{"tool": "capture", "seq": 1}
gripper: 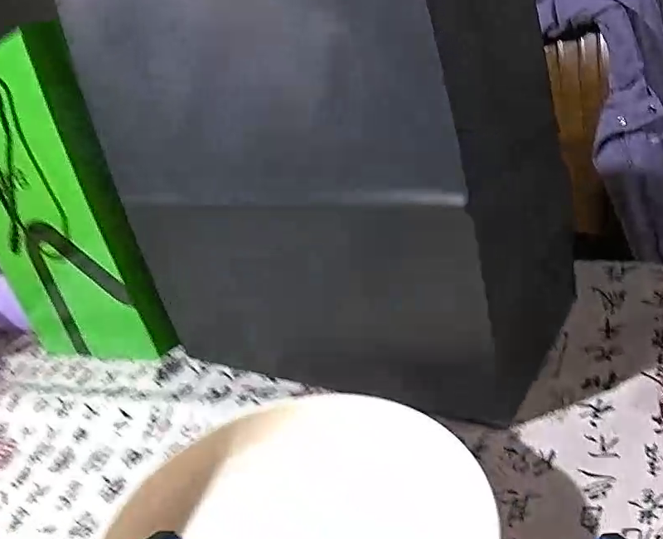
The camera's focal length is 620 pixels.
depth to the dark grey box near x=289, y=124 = 0.279 m
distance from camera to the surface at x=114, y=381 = 0.462 m
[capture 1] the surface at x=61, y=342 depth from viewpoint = 0.524 m
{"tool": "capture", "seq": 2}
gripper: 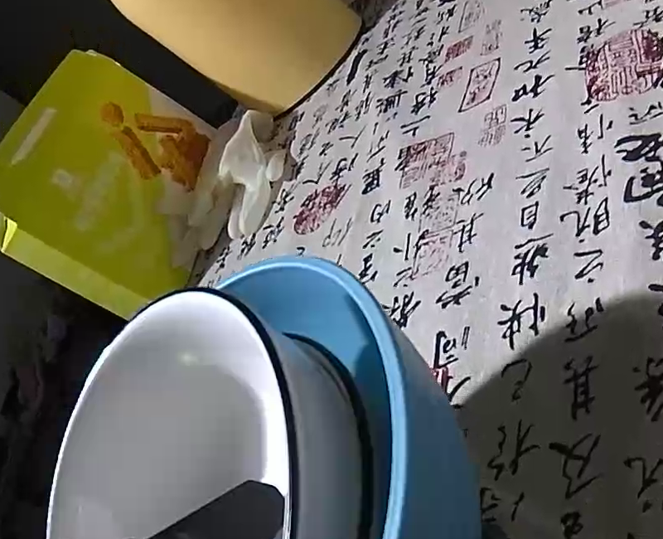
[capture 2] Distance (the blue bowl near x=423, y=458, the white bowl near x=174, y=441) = 0.093 m
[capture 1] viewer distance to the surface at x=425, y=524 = 0.264 m
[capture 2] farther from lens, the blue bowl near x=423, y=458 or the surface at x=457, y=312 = the surface at x=457, y=312
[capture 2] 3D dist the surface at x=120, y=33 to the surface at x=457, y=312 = 3.073 m
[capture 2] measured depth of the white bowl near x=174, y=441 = 0.170 m
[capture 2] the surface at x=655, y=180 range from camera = 0.215 m
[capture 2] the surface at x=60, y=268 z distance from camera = 0.460 m
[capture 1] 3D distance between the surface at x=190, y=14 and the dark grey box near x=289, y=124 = 0.079 m
